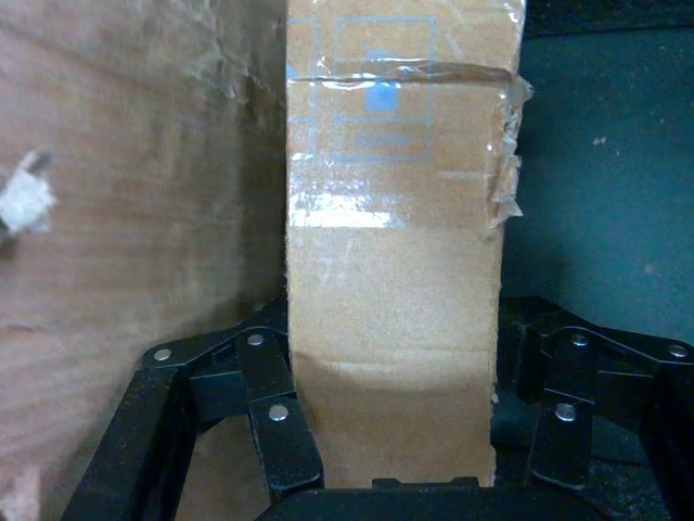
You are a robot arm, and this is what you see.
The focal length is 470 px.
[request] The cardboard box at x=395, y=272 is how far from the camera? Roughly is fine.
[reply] Estimated at 11 centimetres.
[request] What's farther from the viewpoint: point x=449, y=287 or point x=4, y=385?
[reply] It would be point x=449, y=287.
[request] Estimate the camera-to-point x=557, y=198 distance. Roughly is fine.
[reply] Roughly 21 centimetres from the viewpoint.
